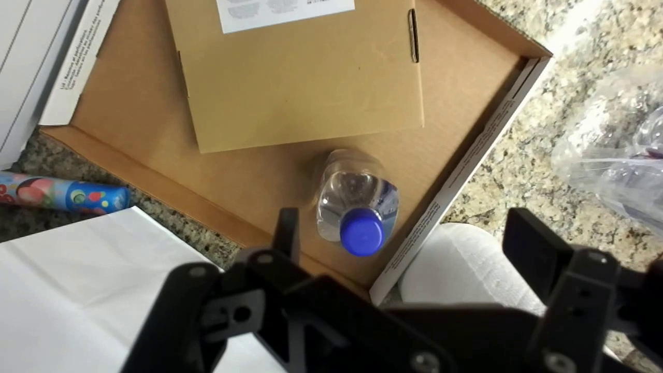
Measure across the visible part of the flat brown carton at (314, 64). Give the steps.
Actual span ~ 22.7 cm
Opposite edges: (183, 76), (418, 55)
Span in pixels = sqrt((418 - 183)**2 + (76 - 55)**2) = 236 px
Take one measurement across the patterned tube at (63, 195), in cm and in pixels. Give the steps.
Actual span ~ 3.3 cm
Opposite edges: (62, 210), (66, 179)
Span in pixels = sqrt((66 - 62)**2 + (210 - 179)**2) = 31 px
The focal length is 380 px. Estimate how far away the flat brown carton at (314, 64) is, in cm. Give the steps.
Distance = focal length * actual span / span in pixels = 380 * 22.7 / 236 = 36.6 cm
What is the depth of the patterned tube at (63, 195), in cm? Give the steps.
Distance = focal length * actual span / span in pixels = 380 * 3.3 / 31 = 40.5 cm
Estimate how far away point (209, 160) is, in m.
0.42
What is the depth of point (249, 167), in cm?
42.5
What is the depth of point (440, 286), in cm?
34.6
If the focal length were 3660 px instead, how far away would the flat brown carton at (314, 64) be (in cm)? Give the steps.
Distance = focal length * actual span / span in pixels = 3660 * 22.7 / 236 = 352.0 cm
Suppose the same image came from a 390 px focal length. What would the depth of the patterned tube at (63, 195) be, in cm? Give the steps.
Distance = focal length * actual span / span in pixels = 390 * 3.3 / 31 = 41.5 cm
